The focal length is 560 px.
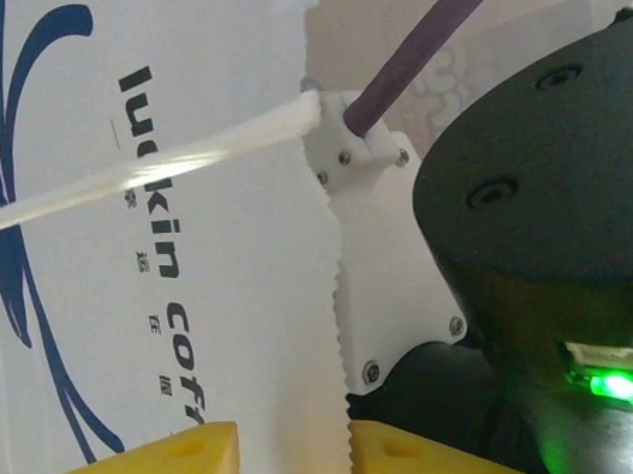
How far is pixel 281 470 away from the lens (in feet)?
0.311

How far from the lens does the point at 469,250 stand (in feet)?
0.201

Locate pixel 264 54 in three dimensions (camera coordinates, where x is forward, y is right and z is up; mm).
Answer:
(84, -8, 28)

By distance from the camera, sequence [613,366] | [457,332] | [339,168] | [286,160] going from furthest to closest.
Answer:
[457,332], [339,168], [286,160], [613,366]

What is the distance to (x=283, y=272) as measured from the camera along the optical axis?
0.285ft

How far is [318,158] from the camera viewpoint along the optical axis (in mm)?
147

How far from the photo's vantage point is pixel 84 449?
174 millimetres

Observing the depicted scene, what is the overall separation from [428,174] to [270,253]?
0.090ft

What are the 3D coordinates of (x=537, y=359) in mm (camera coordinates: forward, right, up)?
(63, 25, -14)

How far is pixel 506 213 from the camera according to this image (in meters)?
0.063

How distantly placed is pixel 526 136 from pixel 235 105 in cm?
4.5

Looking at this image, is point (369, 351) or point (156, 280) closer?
point (156, 280)

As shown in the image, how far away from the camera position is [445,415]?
134mm

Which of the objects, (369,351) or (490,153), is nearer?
(490,153)

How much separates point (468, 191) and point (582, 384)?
0.084 feet

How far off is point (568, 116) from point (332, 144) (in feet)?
0.254

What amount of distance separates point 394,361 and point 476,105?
84 mm

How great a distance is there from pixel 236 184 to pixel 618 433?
0.064 m

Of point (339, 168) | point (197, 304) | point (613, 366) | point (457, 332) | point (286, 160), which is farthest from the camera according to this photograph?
point (457, 332)

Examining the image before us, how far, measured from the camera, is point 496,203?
65mm

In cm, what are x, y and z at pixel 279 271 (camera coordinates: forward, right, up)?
(8.8, -0.6, -0.5)

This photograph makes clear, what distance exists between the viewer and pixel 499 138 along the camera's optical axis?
76 mm

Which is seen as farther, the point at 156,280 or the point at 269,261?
the point at 156,280
